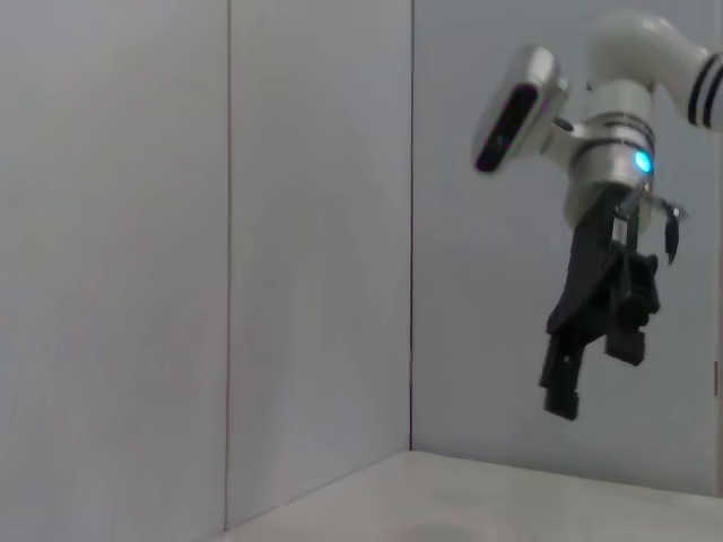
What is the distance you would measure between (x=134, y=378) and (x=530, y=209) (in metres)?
0.581

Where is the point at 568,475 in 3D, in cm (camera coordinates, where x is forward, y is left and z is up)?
(89.4, -27.7, -26.1)

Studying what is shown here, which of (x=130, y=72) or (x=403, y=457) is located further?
(x=403, y=457)

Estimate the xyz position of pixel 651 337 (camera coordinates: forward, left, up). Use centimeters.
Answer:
(88.3, -37.8, -8.0)

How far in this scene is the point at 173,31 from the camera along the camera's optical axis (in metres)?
0.630

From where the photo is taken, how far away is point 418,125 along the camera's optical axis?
101.6cm

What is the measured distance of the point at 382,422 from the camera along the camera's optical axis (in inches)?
37.52

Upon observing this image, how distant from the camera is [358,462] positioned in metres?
0.904

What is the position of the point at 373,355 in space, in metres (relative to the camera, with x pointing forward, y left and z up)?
(0.930, -0.026, -0.110)

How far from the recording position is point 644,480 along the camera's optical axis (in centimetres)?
88.2

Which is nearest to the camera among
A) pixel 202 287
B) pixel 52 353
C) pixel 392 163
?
pixel 52 353

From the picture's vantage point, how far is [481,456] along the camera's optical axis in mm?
966

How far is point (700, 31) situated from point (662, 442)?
0.513 meters

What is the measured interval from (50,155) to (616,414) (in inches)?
28.84

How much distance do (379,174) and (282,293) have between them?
26.3 cm

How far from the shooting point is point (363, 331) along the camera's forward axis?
910mm

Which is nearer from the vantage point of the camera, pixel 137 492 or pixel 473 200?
pixel 137 492

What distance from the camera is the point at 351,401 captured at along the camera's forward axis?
2.914 ft

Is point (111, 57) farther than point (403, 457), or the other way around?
point (403, 457)

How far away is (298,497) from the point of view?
794mm

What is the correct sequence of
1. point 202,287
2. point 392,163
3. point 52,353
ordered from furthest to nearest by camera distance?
point 392,163 > point 202,287 > point 52,353

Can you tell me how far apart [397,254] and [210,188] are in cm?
37.8

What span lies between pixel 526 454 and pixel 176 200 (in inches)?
23.35
